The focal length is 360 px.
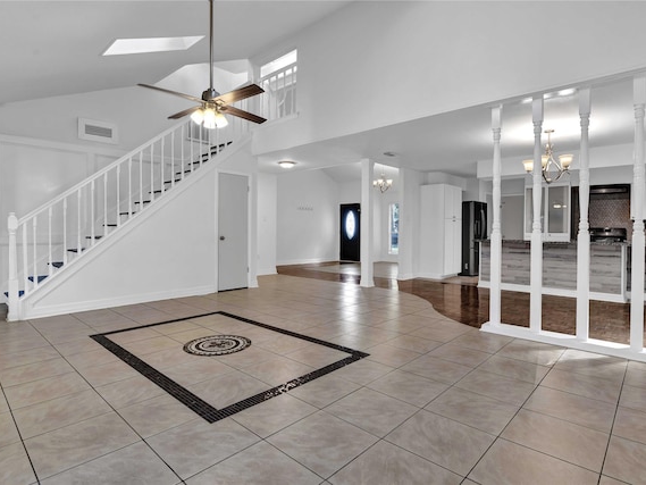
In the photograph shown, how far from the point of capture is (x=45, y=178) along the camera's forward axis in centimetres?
587

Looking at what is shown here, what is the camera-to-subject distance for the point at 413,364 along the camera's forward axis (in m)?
3.12

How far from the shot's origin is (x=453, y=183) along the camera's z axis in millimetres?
9466

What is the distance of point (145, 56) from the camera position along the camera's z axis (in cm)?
480

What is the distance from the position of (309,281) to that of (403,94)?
4.65 m

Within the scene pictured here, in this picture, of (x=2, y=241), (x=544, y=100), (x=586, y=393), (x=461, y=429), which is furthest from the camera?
(x=2, y=241)

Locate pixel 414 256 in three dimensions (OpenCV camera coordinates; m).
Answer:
(2.18, 0.32, 8.65)

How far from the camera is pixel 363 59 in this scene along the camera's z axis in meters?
5.07

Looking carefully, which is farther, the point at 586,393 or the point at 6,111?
the point at 6,111

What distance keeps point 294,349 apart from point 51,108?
5.83 metres

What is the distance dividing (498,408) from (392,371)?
813 millimetres

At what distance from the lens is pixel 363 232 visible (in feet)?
24.0

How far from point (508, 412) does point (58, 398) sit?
117 inches

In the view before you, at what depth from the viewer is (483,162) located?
25.5ft

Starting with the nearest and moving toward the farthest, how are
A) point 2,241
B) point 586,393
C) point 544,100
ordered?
point 586,393, point 544,100, point 2,241

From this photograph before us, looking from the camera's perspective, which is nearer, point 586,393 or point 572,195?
point 586,393

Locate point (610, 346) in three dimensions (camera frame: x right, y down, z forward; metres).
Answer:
(2.68, 0.98, 3.46)

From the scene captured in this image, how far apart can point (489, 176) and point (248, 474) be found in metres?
7.43

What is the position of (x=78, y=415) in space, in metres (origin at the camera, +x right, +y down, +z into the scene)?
(-1.51, 1.07, 2.21)

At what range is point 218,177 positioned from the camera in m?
6.56

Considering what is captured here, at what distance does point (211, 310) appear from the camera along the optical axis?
5.14 m

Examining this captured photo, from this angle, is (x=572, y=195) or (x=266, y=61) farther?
(x=572, y=195)

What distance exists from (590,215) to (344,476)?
9378 mm
